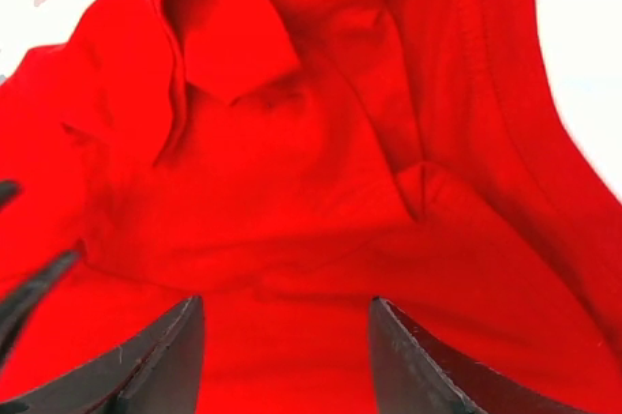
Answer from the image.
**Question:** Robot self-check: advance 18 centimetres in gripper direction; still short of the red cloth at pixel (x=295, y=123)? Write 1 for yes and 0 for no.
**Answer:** 0

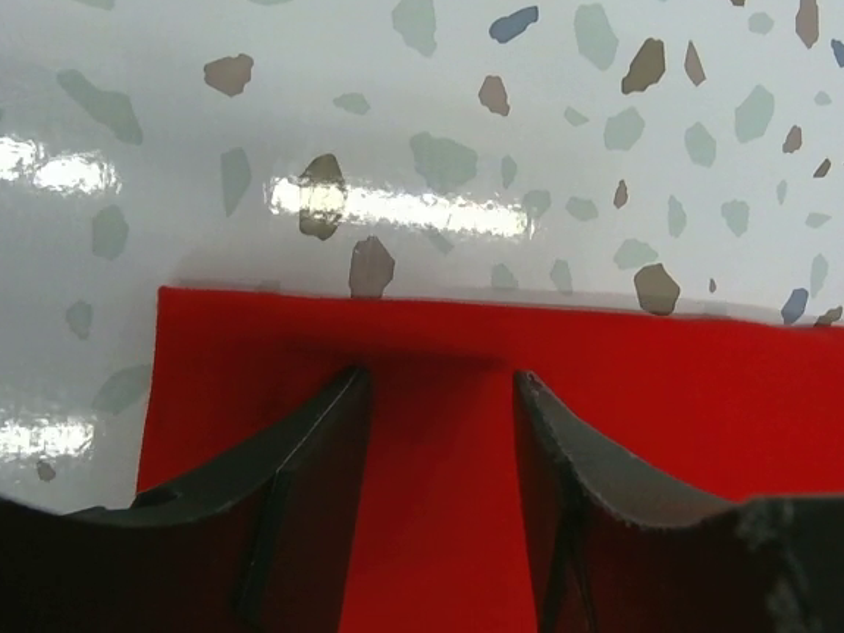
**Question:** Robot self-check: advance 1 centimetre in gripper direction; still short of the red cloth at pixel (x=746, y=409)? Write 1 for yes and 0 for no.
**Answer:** 1

